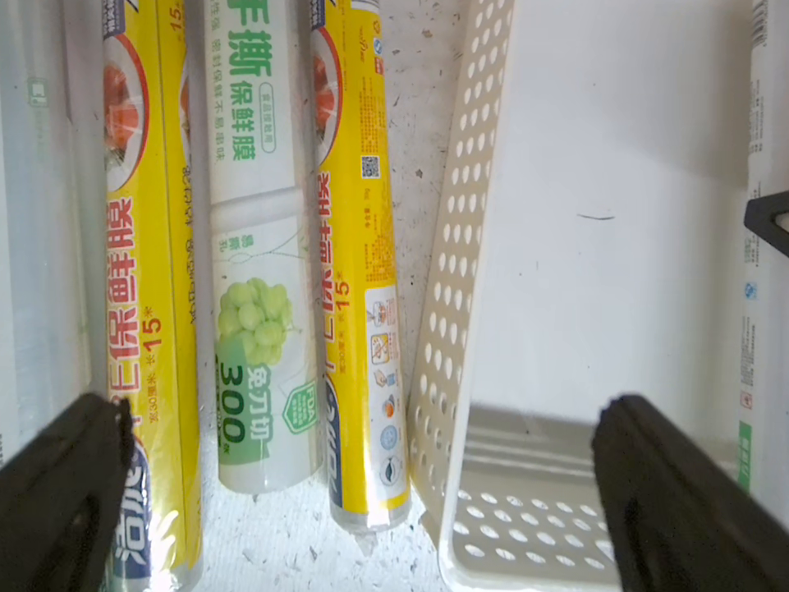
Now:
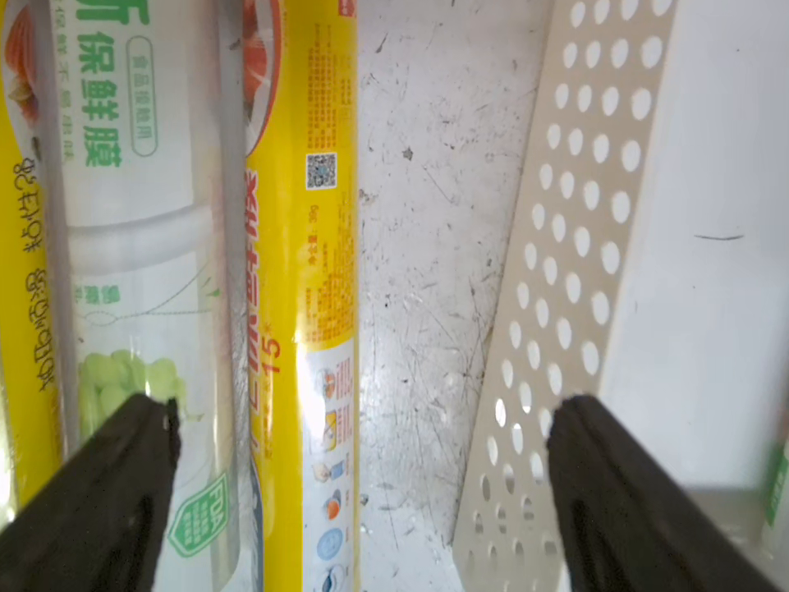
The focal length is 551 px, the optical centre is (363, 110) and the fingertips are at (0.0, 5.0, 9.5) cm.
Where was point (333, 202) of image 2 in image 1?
[378, 187]
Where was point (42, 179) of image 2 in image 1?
[194, 180]
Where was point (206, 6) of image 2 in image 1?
[298, 69]
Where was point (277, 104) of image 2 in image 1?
[341, 126]
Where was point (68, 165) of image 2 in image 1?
[219, 163]
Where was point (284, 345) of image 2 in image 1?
[352, 285]
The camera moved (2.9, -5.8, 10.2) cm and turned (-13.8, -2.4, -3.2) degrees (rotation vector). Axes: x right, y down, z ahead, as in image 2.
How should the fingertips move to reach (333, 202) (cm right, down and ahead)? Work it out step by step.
In image 1: (378, 187)
Lens distortion: small
With the camera's turn undone = (378, 187) rotated by (13.8, 2.4, 3.2) degrees = (401, 55)
Disparity in y = 55 − 202 = -147 px
Pixels from centre = 55 − 110 = -55 px
Depth = (focal length × move down − pixels from centre × move ahead) ÷ disparity = (551 × (-5.8) − (-55) × 10.2) ÷ (-147) = (-3195.8 − (-561)) ÷ (-147) = -2634.8 ÷ (-147) = 17.9 cm
Right of the camera ≈ -1.0 cm
Down from the camera ≈ 2.8 cm
From the fingertips = (right, down, depth) − fingertips = (-1.0, 2.8, 17.9) − (0.0, 5.0, 9.5) = (-1.0, -2.2, 8.4) cm
Would the fingertips close on that exact spot? no
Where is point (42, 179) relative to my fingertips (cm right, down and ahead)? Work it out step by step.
In image 1: (194, 180)
Lens distortion: small
With the camera's turn undone = (194, 180) rotated by (13.8, 2.4, 3.2) degrees = (219, 38)
Disparity in x = 219 − 42 = 177 px
Pixels from centre = 219 − 363 = -144 px
Depth = (focal length × move right − pixels from centre × move ahead) ÷ disparity = (551 × 2.9 − (-144) × 10.2) ÷ 177 = (1597.9 − (-1468.8)) ÷ 177 = 3066.7 ÷ 177 = 17.3 cm
Right of the camera ≈ -10.1 cm
Down from the camera ≈ 2.0 cm
From the fingertips = (right, down, depth) − fingertips = (-10.1, 2.0, 17.3) − (0.0, 5.0, 9.5) = (-10.1, -3.0, 7.8) cm
Would the fingertips close on that exact spot? no
